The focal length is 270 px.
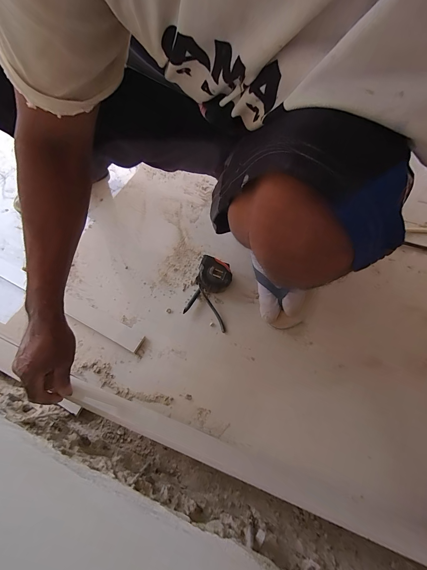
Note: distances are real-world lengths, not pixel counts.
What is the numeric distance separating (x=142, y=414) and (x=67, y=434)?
11.5 centimetres

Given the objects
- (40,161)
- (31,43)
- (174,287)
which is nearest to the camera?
(31,43)

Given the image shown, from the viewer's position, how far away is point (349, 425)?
0.47 meters

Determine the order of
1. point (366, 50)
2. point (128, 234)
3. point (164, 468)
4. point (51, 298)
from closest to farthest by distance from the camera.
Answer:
1. point (366, 50)
2. point (51, 298)
3. point (164, 468)
4. point (128, 234)

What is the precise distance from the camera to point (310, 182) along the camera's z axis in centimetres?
15.9

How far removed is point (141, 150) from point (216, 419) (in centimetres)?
45.8

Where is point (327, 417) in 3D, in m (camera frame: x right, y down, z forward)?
(0.196, 0.226, 0.470)

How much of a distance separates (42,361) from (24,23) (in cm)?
36.9

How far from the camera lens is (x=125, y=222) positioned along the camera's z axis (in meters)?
0.69

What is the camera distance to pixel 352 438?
0.46 metres

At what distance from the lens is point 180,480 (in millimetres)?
444

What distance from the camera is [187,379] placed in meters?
0.50

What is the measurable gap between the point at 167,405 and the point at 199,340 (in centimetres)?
12.6

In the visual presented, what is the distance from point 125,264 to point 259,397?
399 millimetres

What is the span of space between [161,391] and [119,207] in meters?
0.47

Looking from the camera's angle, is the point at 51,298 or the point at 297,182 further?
the point at 51,298

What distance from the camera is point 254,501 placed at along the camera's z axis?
430 millimetres

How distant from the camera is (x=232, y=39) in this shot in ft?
0.61

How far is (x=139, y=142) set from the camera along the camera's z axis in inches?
17.21

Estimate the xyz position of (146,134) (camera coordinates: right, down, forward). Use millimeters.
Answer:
(-107, -240, 440)

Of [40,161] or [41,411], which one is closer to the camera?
[40,161]

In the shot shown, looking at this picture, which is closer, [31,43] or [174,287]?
[31,43]

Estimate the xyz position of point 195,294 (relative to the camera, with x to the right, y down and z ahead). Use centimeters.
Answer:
(-3.6, 2.0, 56.6)
